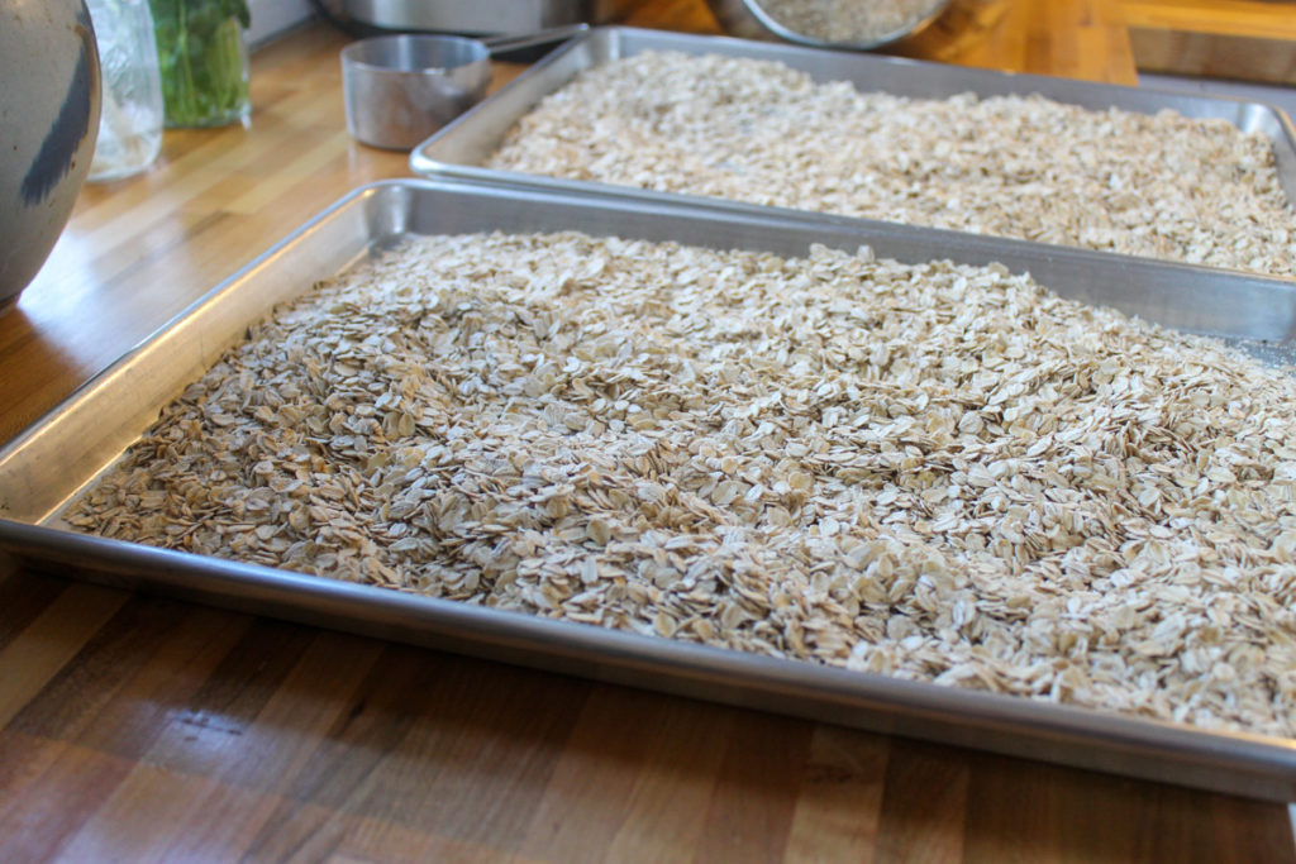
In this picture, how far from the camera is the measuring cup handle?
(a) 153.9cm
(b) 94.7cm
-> b
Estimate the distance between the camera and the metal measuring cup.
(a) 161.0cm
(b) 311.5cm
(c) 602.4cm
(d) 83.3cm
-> d
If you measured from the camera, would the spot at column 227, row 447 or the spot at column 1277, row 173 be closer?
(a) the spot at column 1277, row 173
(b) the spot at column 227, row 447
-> b
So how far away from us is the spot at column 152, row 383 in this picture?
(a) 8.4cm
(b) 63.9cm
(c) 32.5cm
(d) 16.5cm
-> b
